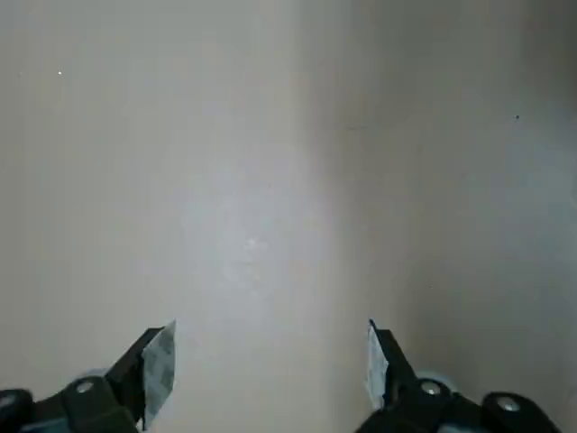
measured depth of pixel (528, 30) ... 383 mm
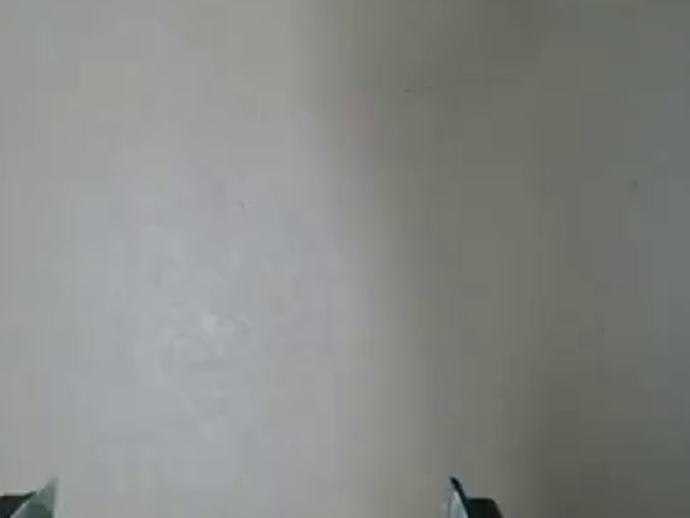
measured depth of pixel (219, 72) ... 424 mm
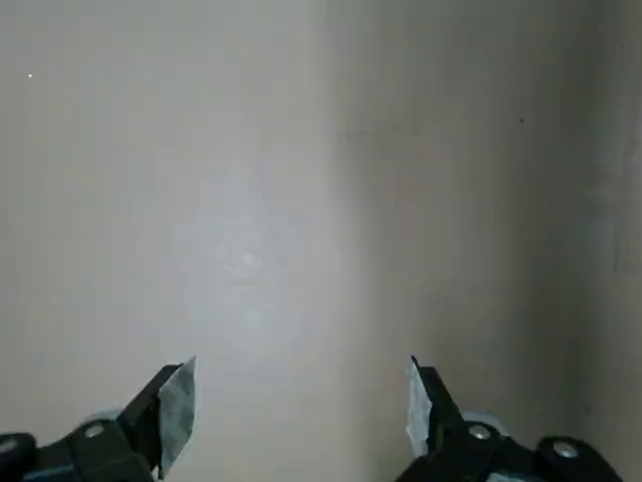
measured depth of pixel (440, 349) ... 503 mm
